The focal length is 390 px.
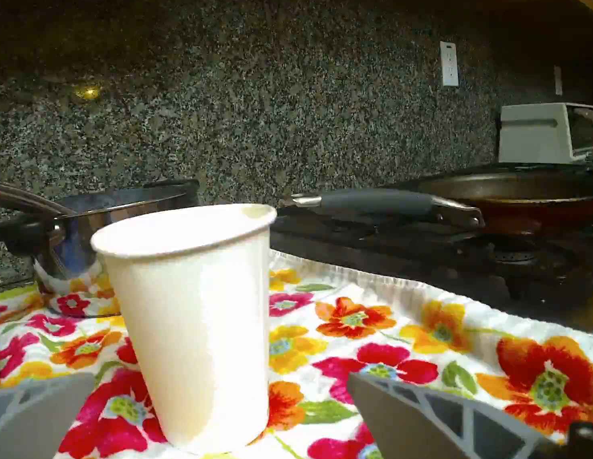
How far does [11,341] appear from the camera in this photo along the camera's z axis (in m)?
0.280

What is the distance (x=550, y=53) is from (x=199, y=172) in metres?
1.514

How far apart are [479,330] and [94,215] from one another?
12.03 inches

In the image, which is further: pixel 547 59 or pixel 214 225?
pixel 547 59

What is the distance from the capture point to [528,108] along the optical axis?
45.50 inches

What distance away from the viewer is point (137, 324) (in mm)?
149

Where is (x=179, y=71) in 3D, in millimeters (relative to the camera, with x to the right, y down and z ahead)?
(-183, -262, 624)

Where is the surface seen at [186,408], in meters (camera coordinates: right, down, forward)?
(-0.047, 0.079, 0.160)

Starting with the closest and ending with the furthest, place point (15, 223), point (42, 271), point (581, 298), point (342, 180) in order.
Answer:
point (15, 223) < point (581, 298) < point (42, 271) < point (342, 180)

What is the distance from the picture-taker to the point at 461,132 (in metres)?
1.130

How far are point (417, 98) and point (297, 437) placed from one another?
38.01 inches

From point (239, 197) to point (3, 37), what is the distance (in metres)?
0.452

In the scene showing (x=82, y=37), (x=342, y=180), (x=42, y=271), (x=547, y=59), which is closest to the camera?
(x=42, y=271)

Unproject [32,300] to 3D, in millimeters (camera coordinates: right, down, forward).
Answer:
(-302, 78, 393)

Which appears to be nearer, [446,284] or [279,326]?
[279,326]

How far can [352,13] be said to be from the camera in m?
0.842

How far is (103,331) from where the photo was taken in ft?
1.005

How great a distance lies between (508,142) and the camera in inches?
48.27

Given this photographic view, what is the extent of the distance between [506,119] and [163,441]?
1323 millimetres

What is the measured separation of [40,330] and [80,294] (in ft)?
0.166

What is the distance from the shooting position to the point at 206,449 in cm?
16.9

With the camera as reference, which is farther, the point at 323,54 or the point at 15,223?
the point at 323,54

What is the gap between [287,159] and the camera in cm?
77.9
